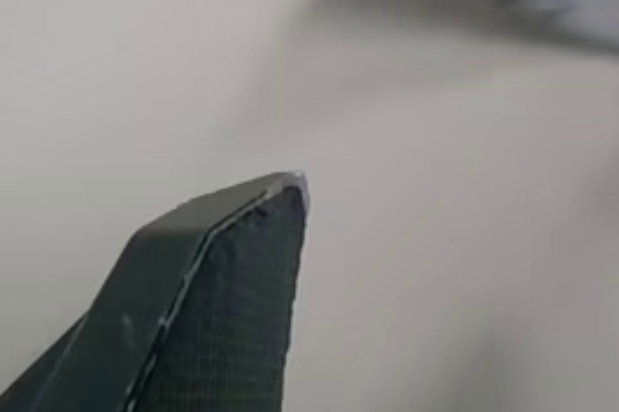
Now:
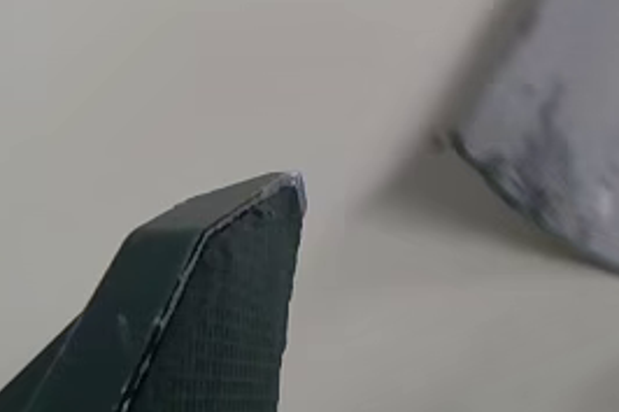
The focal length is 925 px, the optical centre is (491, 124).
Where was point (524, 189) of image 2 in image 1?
out of view
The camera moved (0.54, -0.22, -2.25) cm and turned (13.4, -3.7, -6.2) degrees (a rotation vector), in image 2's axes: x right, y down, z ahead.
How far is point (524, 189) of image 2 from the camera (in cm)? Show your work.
Match in image 1: out of view, so can't triangulate
Estimated depth ≈ 19.8 cm
